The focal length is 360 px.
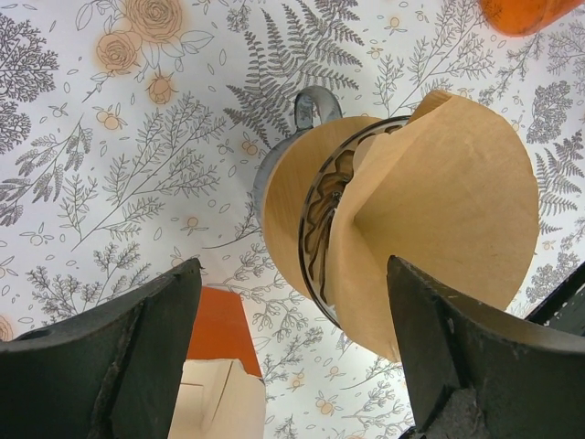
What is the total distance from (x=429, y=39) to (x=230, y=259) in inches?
10.63

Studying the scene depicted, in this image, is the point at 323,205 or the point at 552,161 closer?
the point at 323,205

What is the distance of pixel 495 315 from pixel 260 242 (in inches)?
9.62

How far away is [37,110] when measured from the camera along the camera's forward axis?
259 millimetres

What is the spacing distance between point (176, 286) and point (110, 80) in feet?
0.723

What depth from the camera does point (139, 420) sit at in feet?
0.297

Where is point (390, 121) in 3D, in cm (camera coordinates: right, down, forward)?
(4.1, -4.3, 15.7)

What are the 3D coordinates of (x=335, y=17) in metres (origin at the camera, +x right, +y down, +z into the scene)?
(0.032, -0.173, 0.303)

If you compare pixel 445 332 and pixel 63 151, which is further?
pixel 63 151

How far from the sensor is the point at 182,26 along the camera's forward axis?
27.4cm

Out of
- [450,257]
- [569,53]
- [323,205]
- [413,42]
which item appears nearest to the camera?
[323,205]

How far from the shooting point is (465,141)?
15.6 cm

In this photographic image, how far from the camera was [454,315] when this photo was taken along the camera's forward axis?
0.285ft

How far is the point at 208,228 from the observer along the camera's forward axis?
0.304 metres

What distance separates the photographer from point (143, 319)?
93 millimetres

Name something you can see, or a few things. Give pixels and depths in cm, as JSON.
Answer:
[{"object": "dark-rimmed dripper", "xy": [321, 229], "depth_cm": 15.8}, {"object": "grey handled cup", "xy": [311, 102], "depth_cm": 30.5}]

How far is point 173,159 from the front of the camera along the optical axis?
0.945ft

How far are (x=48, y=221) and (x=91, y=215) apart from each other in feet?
0.100
